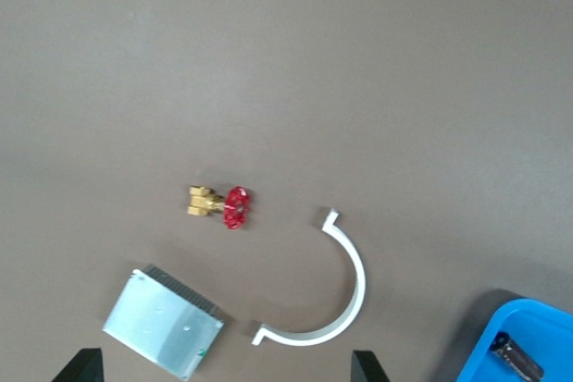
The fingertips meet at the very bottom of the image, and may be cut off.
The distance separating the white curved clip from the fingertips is 387 mm.
